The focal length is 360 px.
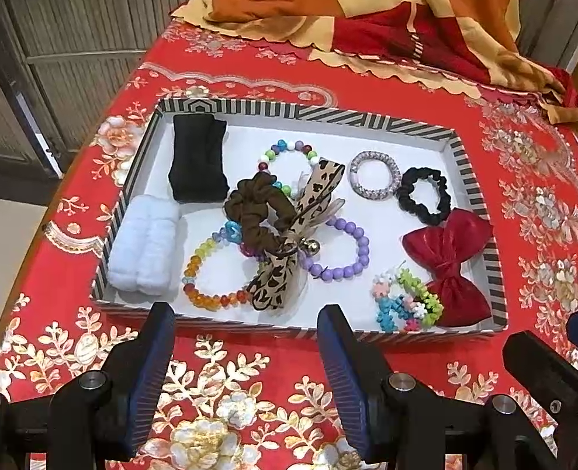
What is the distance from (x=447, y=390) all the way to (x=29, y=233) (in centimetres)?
145.4

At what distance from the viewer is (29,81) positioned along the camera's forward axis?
890mm

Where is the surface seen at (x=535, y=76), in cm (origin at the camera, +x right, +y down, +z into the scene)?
(45.2, -27.5, 48.9)

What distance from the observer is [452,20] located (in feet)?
1.57

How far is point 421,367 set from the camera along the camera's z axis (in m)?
0.27

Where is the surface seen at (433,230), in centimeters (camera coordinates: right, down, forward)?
(13.5, -0.4, 31.7)

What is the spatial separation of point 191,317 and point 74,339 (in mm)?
111

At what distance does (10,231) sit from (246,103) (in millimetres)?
1336

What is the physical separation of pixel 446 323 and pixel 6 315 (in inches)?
14.84

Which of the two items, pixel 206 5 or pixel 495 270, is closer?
pixel 495 270

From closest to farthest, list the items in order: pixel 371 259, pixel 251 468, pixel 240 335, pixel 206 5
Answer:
pixel 251 468
pixel 240 335
pixel 371 259
pixel 206 5

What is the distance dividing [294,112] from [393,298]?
20.9 cm

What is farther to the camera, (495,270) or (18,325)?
(495,270)

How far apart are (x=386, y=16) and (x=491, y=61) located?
19.7 centimetres

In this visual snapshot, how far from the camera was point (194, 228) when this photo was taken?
1.008 ft

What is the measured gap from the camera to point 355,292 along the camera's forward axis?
293 mm

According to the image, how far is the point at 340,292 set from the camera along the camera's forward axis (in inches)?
11.49

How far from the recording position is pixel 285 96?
0.42 meters

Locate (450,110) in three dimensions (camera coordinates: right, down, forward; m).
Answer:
(0.233, -0.171, 0.452)

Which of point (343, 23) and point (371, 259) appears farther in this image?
point (343, 23)

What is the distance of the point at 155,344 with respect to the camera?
95 mm

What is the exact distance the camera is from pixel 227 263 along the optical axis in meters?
0.29

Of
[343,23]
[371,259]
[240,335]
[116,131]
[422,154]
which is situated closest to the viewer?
[240,335]
